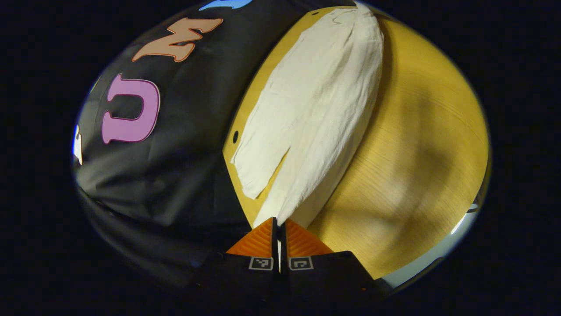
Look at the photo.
the cream trousers at (x=315, y=100) depth (from camera) ... 23.2 cm.
point (x=287, y=68) vs point (x=367, y=221) nearer ... Point (x=367, y=221).
point (x=212, y=66) distance from viewpoint ... 38.1 cm.
depth of point (x=369, y=197) ... 14.9 cm.
